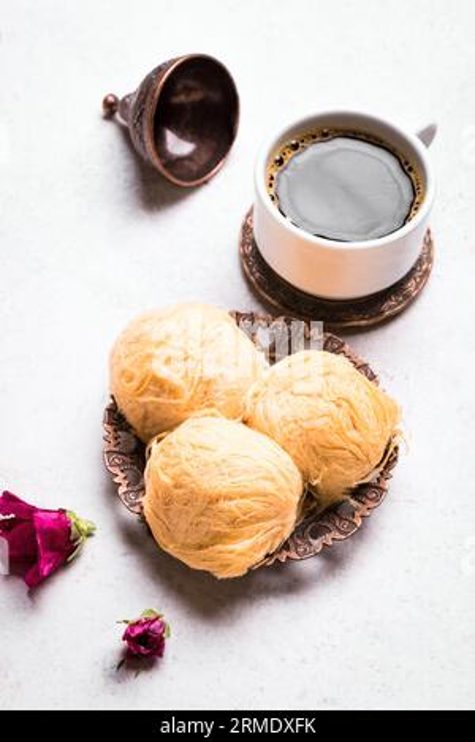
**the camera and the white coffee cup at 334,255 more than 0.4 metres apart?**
Yes

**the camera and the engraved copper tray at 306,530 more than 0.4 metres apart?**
Yes

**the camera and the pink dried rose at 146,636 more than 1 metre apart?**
No

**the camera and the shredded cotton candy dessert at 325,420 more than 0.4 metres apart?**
Yes

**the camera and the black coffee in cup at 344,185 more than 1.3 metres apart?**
No

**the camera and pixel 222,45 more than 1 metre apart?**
No

